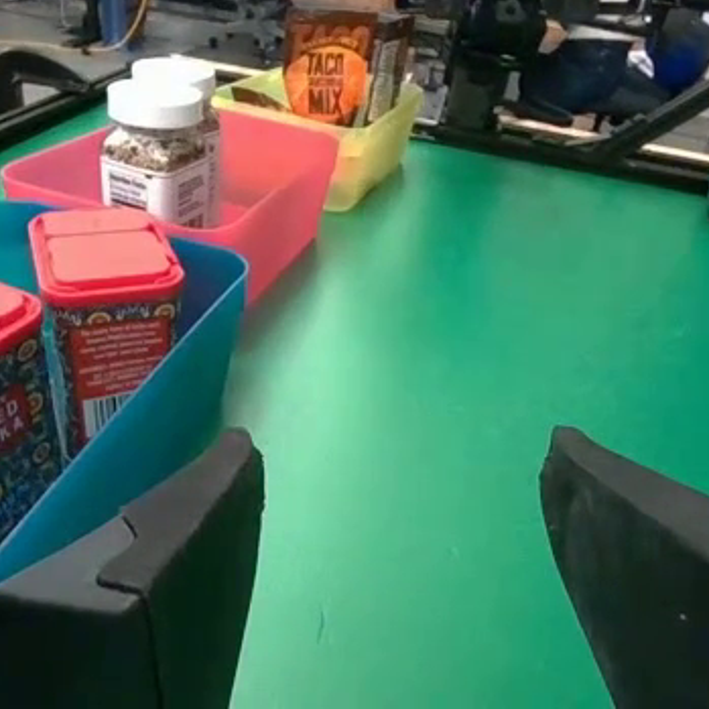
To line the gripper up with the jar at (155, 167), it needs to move ten centimetres left.
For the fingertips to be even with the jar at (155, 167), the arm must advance twenty-four centimetres.
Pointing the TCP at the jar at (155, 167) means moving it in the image up.
